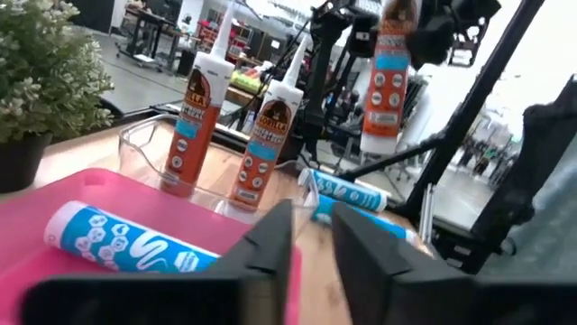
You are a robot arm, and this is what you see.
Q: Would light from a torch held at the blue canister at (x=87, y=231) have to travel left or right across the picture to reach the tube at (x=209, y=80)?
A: right
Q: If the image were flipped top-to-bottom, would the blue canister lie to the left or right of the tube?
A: left
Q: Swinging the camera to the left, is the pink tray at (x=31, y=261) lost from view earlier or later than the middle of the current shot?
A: later
